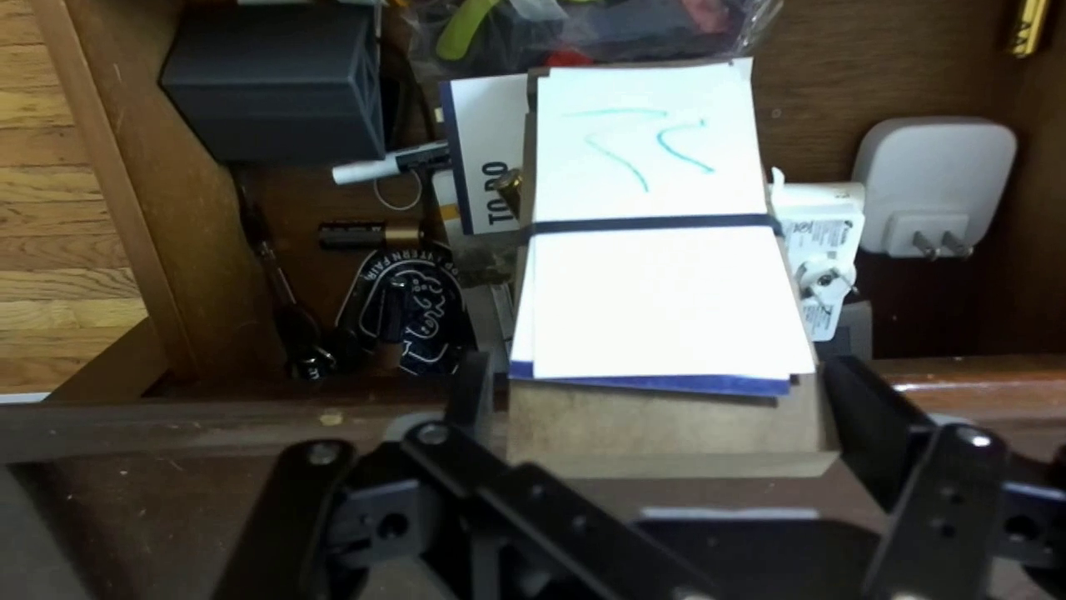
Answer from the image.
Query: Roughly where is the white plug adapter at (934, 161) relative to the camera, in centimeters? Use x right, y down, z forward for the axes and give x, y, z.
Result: (16.6, -5.9, 25.5)
